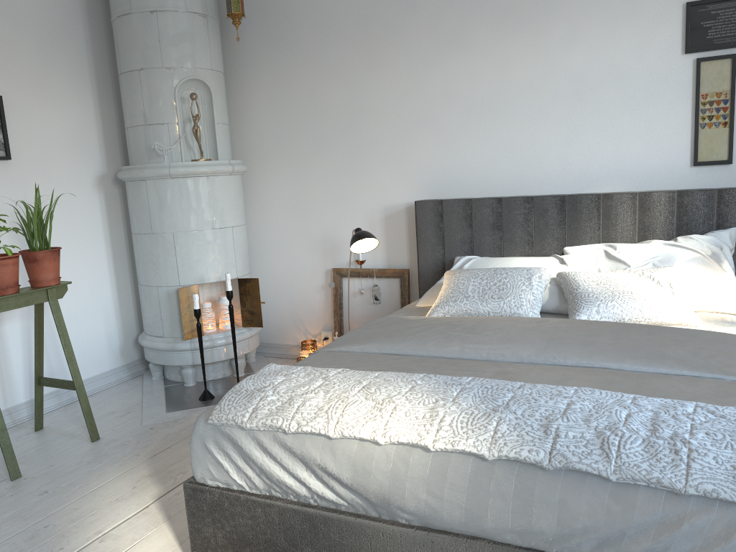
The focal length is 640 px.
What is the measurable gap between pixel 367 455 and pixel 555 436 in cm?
48

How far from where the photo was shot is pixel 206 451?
1903mm

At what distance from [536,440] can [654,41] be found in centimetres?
245

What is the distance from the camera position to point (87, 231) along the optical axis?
387 cm

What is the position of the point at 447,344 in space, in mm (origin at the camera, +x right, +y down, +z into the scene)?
(290, 208, 2328)

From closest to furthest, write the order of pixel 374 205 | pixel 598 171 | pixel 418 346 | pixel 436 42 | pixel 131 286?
pixel 418 346, pixel 598 171, pixel 436 42, pixel 374 205, pixel 131 286

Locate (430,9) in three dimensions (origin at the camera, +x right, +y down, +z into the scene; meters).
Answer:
(0.35, -1.55, 3.55)

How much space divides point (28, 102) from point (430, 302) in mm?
2463

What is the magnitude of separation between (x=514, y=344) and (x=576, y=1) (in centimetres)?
199

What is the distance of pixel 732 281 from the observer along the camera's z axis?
2.78m

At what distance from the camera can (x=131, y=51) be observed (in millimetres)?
3621

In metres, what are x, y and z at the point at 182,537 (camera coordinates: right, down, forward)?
(-0.65, 0.88, 2.24)

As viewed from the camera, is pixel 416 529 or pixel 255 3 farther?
pixel 255 3

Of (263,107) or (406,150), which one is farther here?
(263,107)

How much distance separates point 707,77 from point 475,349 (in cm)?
189

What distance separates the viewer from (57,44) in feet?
12.0

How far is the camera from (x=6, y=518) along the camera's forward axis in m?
2.44

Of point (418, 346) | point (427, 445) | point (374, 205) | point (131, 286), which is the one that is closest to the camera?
point (427, 445)

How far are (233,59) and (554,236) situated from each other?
93.7 inches

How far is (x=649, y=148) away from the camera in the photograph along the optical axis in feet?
10.5

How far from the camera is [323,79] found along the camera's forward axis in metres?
3.92

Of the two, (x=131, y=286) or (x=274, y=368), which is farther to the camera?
(x=131, y=286)

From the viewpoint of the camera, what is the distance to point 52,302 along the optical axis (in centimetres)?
309
